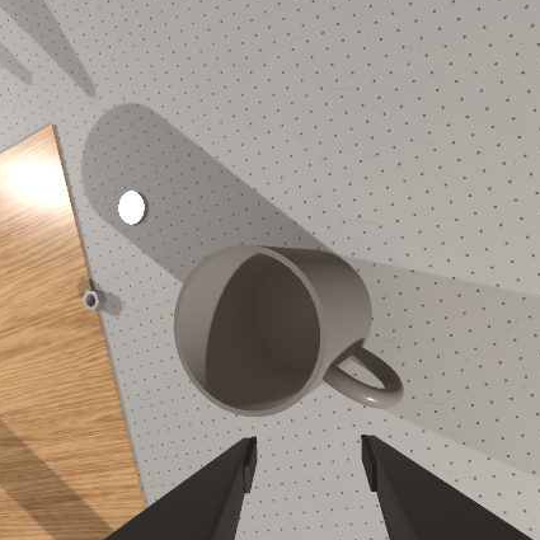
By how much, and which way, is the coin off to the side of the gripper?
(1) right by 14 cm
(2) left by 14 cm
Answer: 2
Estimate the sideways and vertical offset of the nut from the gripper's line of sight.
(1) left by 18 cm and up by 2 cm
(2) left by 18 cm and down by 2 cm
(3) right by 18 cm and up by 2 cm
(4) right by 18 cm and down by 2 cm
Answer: 1
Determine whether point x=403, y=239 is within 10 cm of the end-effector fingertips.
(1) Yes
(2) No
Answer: 2
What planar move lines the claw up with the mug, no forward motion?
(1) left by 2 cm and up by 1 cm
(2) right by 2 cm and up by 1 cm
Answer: 1
